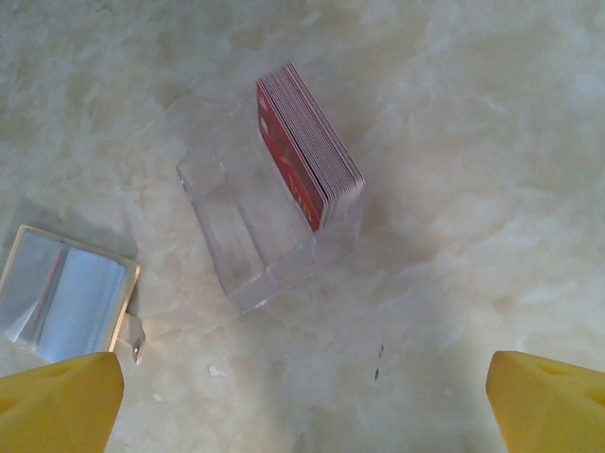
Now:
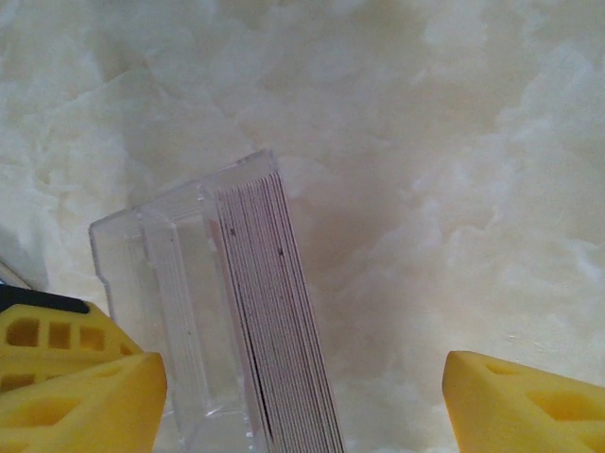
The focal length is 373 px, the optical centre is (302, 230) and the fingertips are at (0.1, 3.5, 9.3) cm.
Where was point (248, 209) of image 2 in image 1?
[277, 80]
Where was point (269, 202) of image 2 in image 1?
[289, 75]
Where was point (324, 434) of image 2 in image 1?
[349, 170]
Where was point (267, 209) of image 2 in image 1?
[288, 78]
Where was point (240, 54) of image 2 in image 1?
[251, 66]
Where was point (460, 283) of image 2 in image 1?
[423, 143]
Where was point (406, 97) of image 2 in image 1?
[358, 54]
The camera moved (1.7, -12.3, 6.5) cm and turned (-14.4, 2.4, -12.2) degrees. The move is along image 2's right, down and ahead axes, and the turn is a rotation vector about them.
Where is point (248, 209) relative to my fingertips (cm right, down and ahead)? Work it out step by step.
In image 1: (277, 80)
Lens distortion: small
Without the rotation = (277, 80) rotated by (14.4, -2.4, 12.2) degrees = (305, -48)
Shift in y = -48 - 209 = -257 px
Pixels from centre = -48 - 230 = -278 px
Depth = (focal length * move down - pixels from centre * move ahead) / shift = (373 * (-12.3) - (-278) * 6.5) / (-257) = (-4587.9 - (-1807)) / (-257) = -2780.9 / (-257) = 10.8 cm
Right of the camera = (x - centre x) * depth / focal length = (248 - 302) * 10.8 / 373 = -1.6 cm
Down from the camera = (y - centre y) * depth / focal length = (209 - 230) * 10.8 / 373 = -0.6 cm
From the fingertips = (right, down, depth) - fingertips = (-1.6, -0.6, 10.8) - (0.1, 3.5, 9.3) = (-1.7, -4.1, 1.5) cm
Would the fingertips close on that exact spot? no
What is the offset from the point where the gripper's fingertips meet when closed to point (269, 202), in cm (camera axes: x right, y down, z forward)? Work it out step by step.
In image 1: (289, 75)
Lens distortion: small
Without the rotation = (289, 75) rotated by (14.4, -2.4, 12.2) degrees = (319, -51)
Shift in y = -51 - 202 = -253 px
Pixels from centre = -51 - 230 = -281 px
Depth = (focal length * move down - pixels from centre * move ahead) / shift = (373 * (-12.3) - (-281) * 6.5) / (-253) = (-4587.9 - (-1826.5)) / (-253) = -2761.4 / (-253) = 10.9 cm
Right of the camera = (x - centre x) * depth / focal length = (269 - 302) * 10.9 / 373 = -1.0 cm
Down from the camera = (y - centre y) * depth / focal length = (202 - 230) * 10.9 / 373 = -0.8 cm
From the fingertips = (right, down, depth) - fingertips = (-1.0, -0.8, 10.9) - (0.1, 3.5, 9.3) = (-1.1, -4.3, 1.6) cm
Would the fingertips close on that exact spot? no
